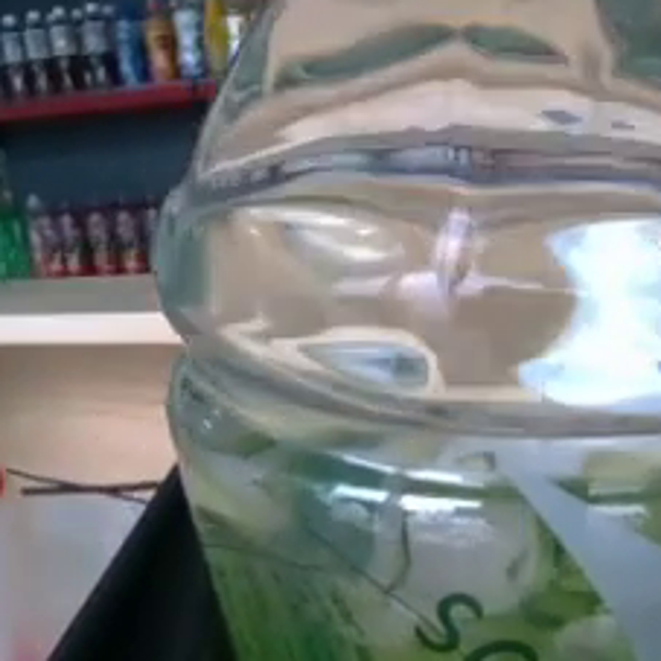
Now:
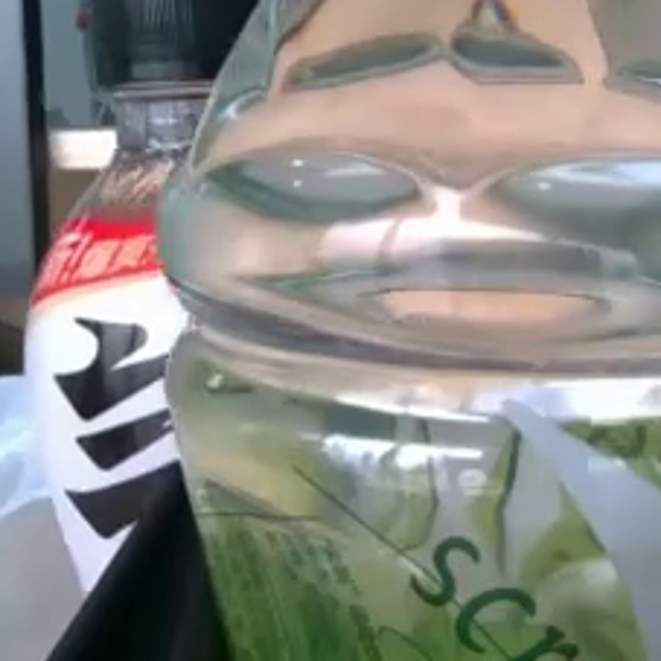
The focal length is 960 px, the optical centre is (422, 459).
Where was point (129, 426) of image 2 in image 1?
out of view
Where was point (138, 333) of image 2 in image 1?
out of view
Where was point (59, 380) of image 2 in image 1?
out of view
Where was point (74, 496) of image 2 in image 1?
out of view
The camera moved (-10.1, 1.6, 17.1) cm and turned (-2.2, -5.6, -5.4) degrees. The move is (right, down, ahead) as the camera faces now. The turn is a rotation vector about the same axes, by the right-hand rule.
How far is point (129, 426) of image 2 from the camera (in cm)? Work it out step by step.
Match in image 1: out of view, so can't triangulate
Estimated depth ≈ 14.6 cm
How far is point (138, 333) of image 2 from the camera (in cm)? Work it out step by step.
Match in image 1: out of view, so can't triangulate
Estimated depth ≈ 14.3 cm
